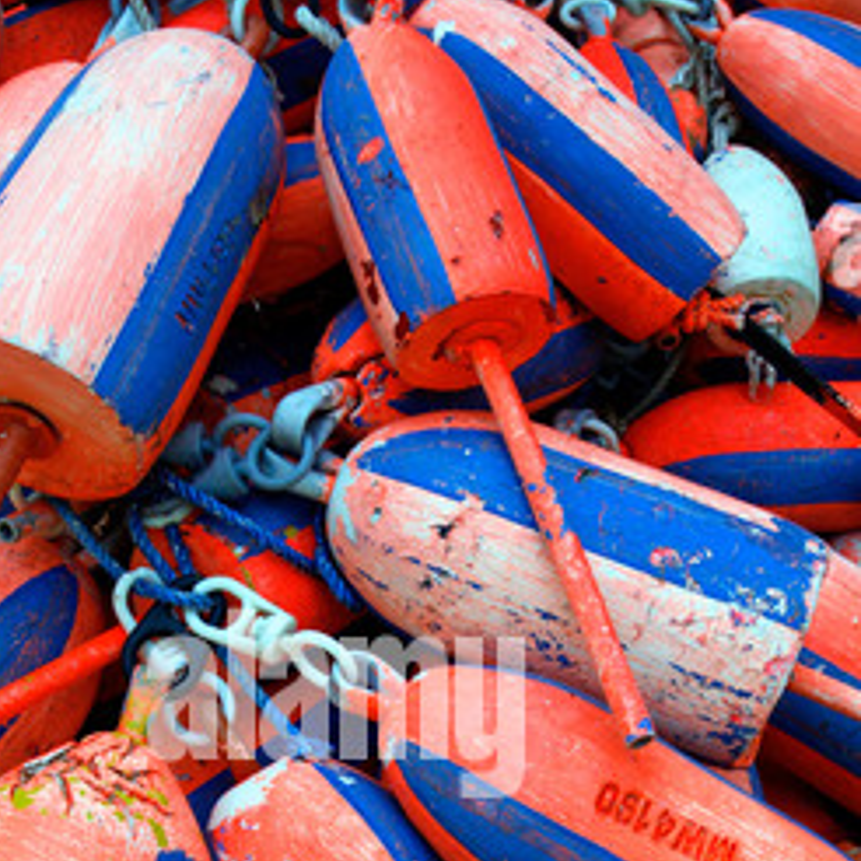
Could you estimate how far the foam buoy seen at (449, 271) is from the camera? A rough figure will do.
4 ft
Tell me the distance between pixel (418, 841) and the foam buoy seen at (449, 271). A rough figure will do.
1 ft
what's the real distance pixel (446, 593) to pixel (460, 68)
A rough figure will do.
1 ft
distance camera pixel (418, 841)
A rough figure will do.
4 ft
Checking: how far is pixel (631, 190) from my camera right now? A rough figure will do.
5 ft
Is pixel (446, 593) nearer than 7 ft to the camera or not?
yes
What distance separates pixel (460, 68) from the camera? A rough figure will do.
5 ft
